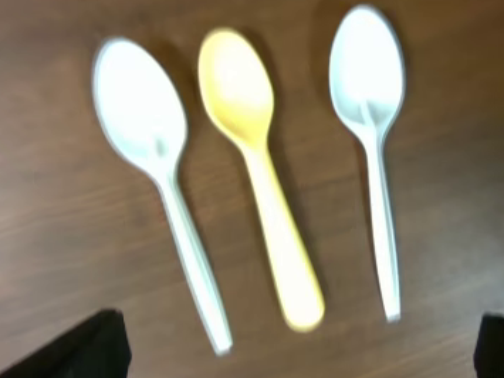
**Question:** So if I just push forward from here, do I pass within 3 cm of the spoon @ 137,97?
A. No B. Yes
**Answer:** A

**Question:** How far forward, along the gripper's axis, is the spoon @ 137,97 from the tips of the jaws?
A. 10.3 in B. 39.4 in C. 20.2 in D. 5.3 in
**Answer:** D

